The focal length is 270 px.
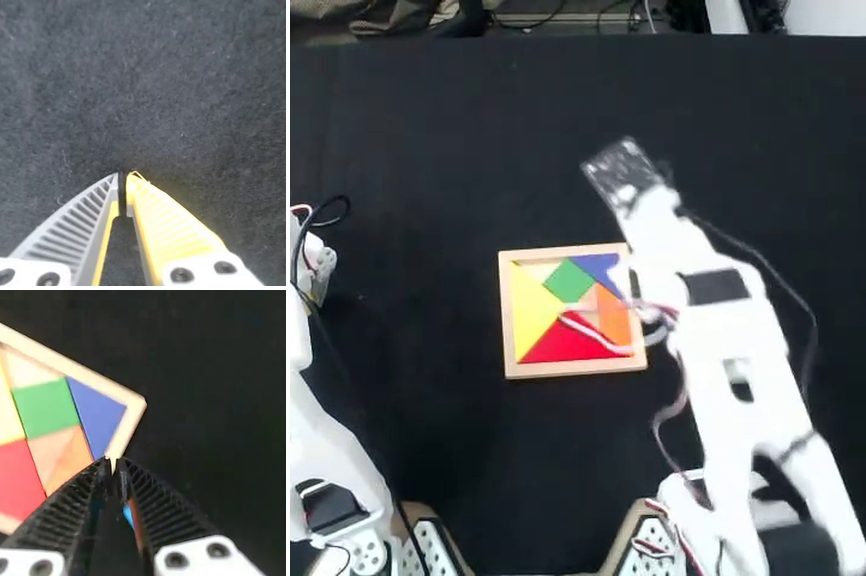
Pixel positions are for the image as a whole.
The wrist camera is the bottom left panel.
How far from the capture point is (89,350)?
19.5 centimetres

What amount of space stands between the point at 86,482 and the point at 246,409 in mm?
161

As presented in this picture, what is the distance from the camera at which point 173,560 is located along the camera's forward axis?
0.078 meters

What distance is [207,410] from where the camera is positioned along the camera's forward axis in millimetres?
216

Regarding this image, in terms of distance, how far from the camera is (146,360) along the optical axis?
20.5cm

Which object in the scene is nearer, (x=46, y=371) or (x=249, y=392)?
(x=46, y=371)

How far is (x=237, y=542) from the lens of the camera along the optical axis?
218mm

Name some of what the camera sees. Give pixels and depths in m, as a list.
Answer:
- green square [46,406]: 0.185 m
- blue triangle [99,415]: 0.191 m

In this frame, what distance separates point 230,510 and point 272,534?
0.043 m

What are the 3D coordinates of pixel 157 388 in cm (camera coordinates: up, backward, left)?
(3.4, -20.6, -1.1)

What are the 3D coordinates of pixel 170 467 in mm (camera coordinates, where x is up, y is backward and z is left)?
(-26, -207, -21)

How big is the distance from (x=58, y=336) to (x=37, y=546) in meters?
0.152

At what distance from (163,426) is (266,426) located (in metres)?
0.089

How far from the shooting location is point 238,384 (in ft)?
0.734

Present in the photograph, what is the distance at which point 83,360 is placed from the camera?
0.635 ft

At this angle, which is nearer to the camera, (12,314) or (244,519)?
(12,314)

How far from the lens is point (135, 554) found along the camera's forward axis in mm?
197

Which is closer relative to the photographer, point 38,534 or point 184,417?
point 38,534
